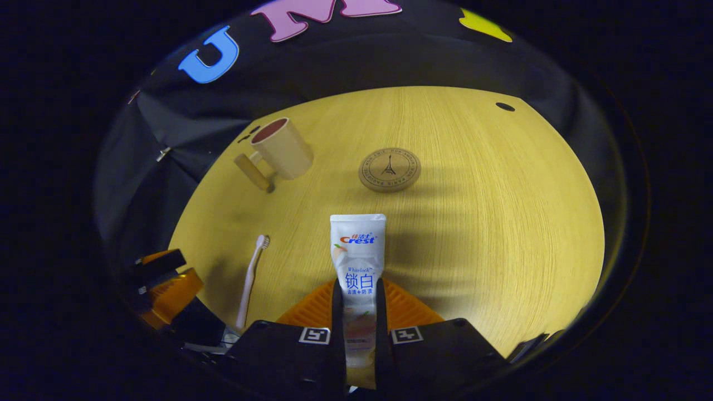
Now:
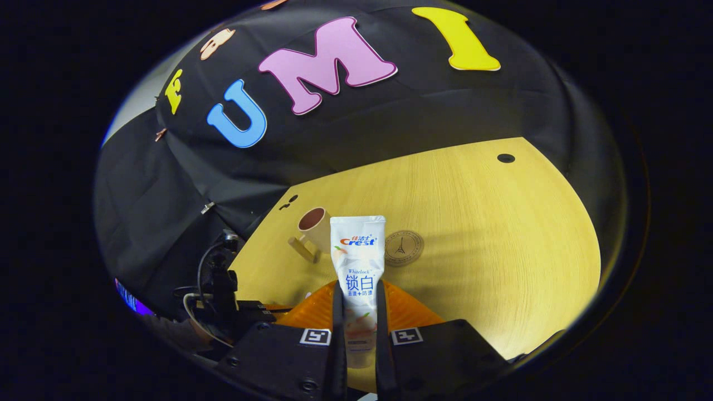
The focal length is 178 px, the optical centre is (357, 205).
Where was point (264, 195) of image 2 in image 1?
[224, 131]
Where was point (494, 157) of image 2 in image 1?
[493, 103]
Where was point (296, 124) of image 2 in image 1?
[270, 51]
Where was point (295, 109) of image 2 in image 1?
[274, 37]
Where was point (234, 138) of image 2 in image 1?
[200, 75]
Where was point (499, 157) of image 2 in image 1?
[497, 104]
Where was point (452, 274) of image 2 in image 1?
[458, 212]
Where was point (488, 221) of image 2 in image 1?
[492, 159]
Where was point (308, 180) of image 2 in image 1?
[274, 111]
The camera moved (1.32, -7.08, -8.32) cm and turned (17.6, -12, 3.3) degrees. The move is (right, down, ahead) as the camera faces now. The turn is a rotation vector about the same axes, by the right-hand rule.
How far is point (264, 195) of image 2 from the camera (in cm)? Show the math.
Match in image 1: (224, 131)
Lens distortion: too large to triangulate
Depth by eye ≈ 92.2 cm
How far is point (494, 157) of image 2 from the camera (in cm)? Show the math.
Match in image 1: (493, 103)
Lens distortion: too large to triangulate
Depth by eye ≈ 38.3 cm
